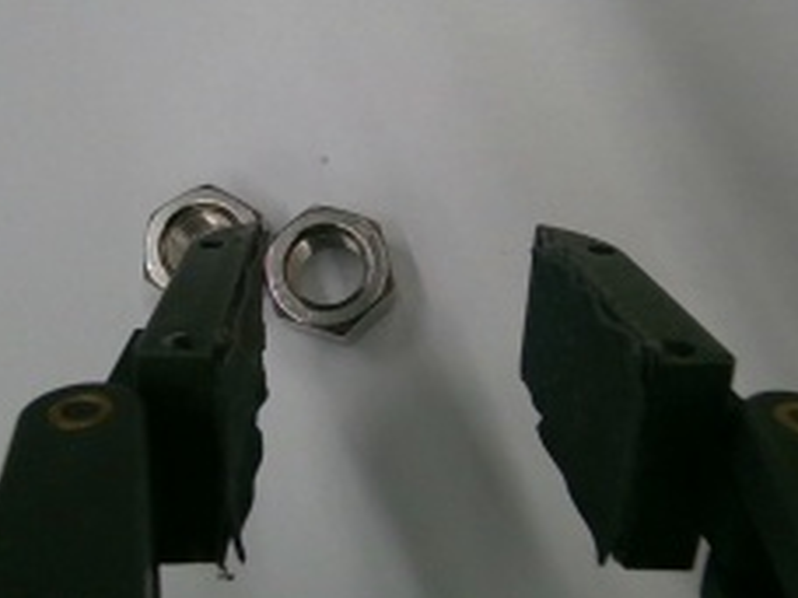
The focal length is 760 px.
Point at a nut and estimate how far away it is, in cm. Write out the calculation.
Pixel: (330, 229)
Edges: (330, 208), (330, 337)
Span in pixels = 337 - 208 = 129 px
True span ≈ 2.3 cm
Depth = focal length · true span / span in pixels = 760 · 2.3 / 129 = 13.6 cm
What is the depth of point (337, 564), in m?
0.125
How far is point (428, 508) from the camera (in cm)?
12.6
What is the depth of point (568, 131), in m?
0.143
